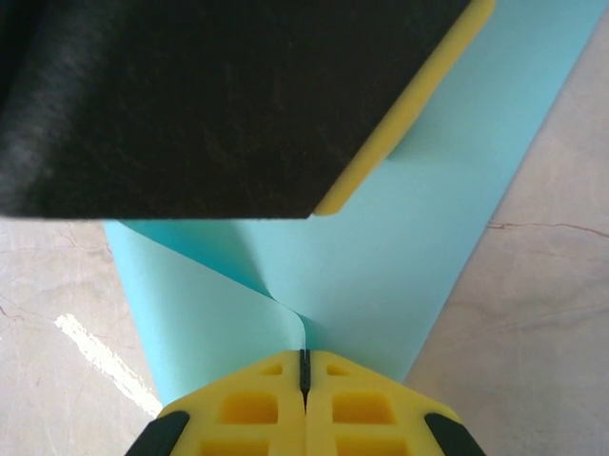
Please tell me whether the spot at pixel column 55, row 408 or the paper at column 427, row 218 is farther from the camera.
spot at pixel column 55, row 408
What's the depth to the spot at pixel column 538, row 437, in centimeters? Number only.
7.9
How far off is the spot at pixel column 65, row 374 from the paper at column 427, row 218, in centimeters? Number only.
12.6
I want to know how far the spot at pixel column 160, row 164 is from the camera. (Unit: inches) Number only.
1.4
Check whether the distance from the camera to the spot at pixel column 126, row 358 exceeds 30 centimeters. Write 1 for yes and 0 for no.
0
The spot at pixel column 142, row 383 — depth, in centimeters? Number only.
11.4
